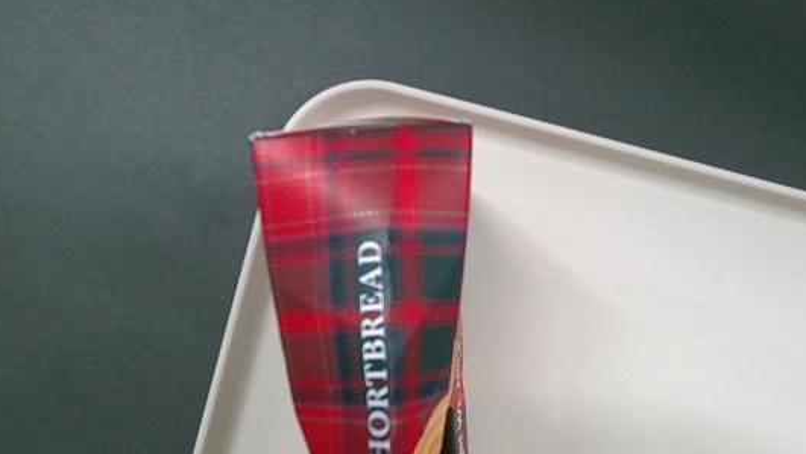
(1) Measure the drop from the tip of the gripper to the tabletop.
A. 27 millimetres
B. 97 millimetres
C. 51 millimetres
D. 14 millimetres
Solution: C
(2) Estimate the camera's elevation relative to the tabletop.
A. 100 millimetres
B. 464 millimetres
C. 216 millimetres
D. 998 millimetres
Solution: C
